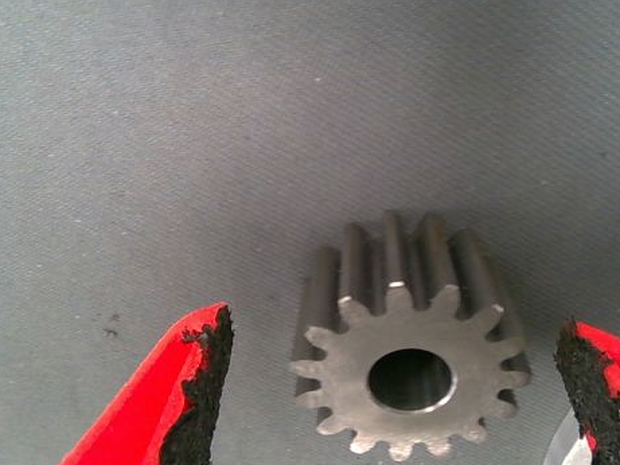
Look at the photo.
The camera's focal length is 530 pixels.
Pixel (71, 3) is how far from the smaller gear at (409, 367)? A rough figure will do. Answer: ~0.09 m
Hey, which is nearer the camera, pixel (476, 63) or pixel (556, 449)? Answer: pixel (476, 63)
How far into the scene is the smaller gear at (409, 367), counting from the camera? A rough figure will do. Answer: ~0.10 m
